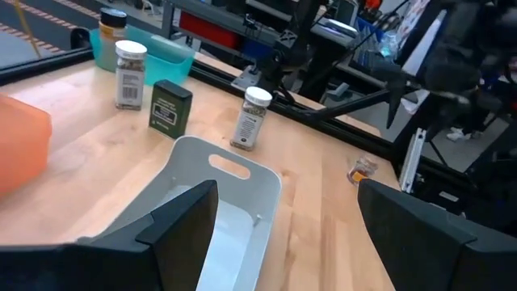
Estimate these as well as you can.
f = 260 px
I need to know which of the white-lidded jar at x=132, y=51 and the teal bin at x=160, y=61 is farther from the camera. The teal bin.
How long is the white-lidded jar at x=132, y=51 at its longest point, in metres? Approximately 0.112 m.
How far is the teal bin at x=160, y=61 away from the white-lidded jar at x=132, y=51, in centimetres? Approximately 10.9 cm.
